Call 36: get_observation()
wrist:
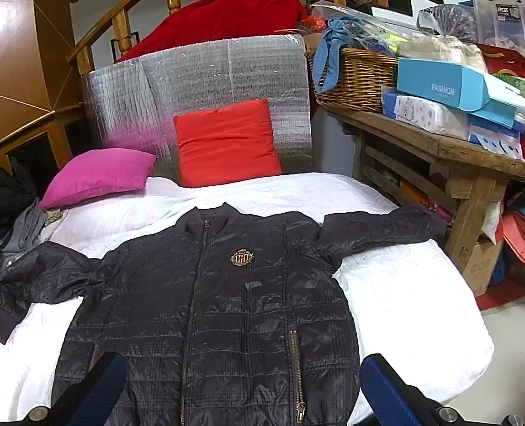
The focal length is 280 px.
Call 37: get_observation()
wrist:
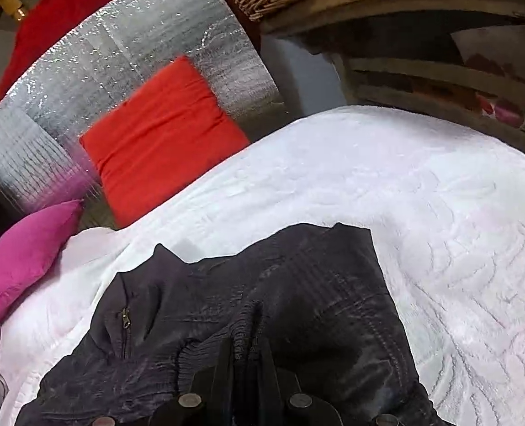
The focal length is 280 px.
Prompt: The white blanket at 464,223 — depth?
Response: 21.4 cm

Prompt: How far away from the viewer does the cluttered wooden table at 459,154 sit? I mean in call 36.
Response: 50.7 cm

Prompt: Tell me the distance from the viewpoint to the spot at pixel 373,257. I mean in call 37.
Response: 19.3 cm

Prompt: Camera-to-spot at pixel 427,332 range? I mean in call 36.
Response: 38.6 cm

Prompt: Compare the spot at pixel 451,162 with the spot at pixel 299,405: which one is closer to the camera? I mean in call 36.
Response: The spot at pixel 299,405

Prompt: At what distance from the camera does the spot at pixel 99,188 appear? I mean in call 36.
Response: 77.6 cm

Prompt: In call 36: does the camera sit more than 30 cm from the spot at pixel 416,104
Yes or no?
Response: Yes

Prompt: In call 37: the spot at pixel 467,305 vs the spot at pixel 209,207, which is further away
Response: The spot at pixel 209,207

